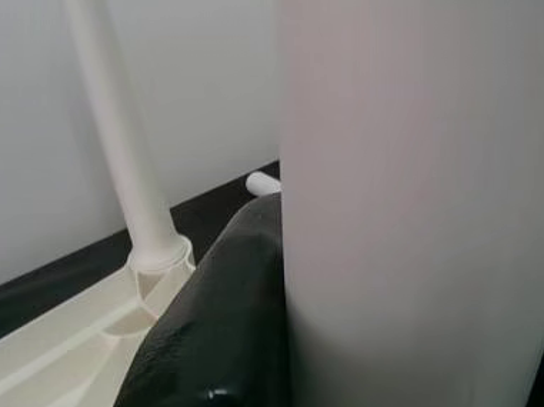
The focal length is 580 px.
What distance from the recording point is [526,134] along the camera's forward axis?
0.161ft

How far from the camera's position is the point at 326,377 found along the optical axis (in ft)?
0.22

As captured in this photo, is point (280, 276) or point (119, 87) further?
point (119, 87)

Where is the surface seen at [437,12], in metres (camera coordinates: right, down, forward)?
(0.014, -0.016, 0.047)

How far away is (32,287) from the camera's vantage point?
602 mm

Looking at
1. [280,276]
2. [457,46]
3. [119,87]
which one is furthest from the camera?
[119,87]

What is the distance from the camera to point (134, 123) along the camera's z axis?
422 mm

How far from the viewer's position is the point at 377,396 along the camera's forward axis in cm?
6.3

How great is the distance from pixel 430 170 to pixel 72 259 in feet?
2.03

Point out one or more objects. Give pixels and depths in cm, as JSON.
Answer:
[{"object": "leg", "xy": [456, 180], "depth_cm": 5.1}]

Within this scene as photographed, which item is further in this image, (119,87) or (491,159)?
(119,87)

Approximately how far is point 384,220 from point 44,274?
61.0 cm

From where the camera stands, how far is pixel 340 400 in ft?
0.22

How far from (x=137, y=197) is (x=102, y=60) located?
4.05 inches

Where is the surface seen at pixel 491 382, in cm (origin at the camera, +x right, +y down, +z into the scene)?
(2.4, 1.9, 6.1)

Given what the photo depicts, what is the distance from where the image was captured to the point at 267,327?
62mm

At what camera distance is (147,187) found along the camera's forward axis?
0.44 m
